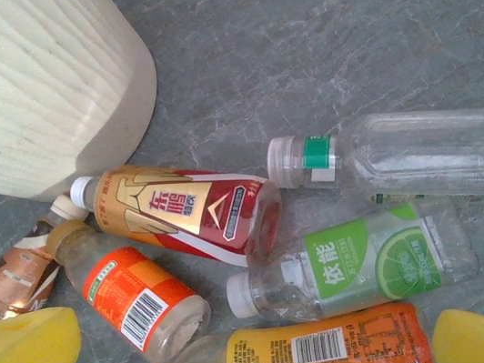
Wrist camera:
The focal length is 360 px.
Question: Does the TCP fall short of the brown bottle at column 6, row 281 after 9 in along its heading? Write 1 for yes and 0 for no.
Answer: 0

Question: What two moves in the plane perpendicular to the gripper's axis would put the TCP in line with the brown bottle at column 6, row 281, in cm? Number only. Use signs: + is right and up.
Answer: -21.5, -13.0

